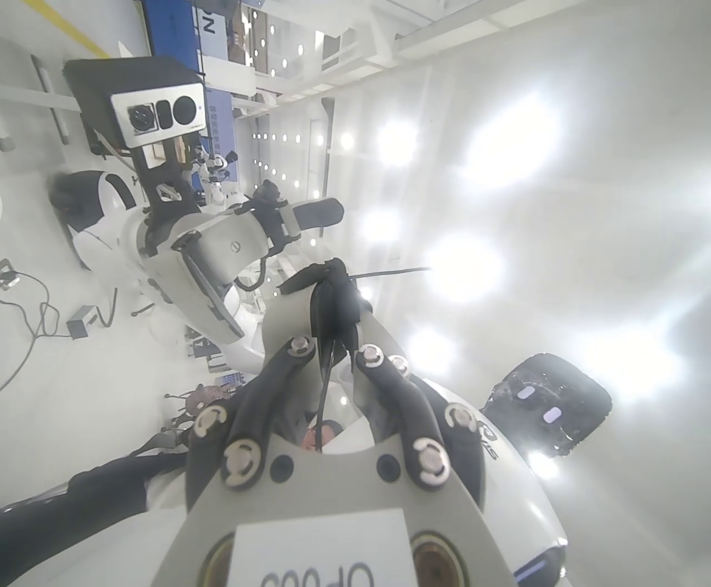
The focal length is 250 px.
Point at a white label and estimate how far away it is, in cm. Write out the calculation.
Position in the image: (364, 549)
Edge pixels: (234, 548), (410, 548)
Apparent span = 410 - 234 = 176 px
True span ~ 3.5 cm
Depth = focal length * true span / apparent span = 250 * 3.5 / 176 = 5.0 cm
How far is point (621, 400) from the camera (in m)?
2.711
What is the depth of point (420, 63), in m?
4.090
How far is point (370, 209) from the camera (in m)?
5.002
